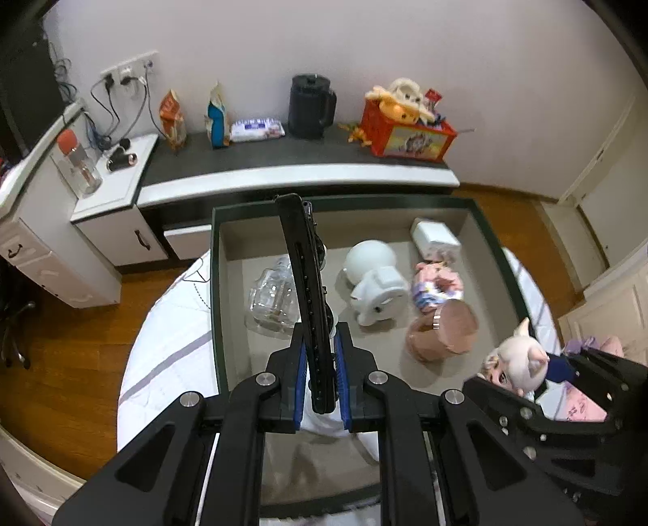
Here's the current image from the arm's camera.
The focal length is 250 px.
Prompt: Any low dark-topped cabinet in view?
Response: yes

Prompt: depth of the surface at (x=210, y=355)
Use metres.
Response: The surface at (x=210, y=355) is at a depth of 0.187m.

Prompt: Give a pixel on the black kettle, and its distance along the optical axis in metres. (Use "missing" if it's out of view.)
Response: (x=310, y=107), 0.701m

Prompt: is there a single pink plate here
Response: no

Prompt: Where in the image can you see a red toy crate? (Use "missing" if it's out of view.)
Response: (x=405, y=136)

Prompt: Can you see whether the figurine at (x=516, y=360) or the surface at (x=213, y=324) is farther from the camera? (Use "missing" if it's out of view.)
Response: Out of the figurine at (x=516, y=360) and the surface at (x=213, y=324), the one further from the camera is the surface at (x=213, y=324).

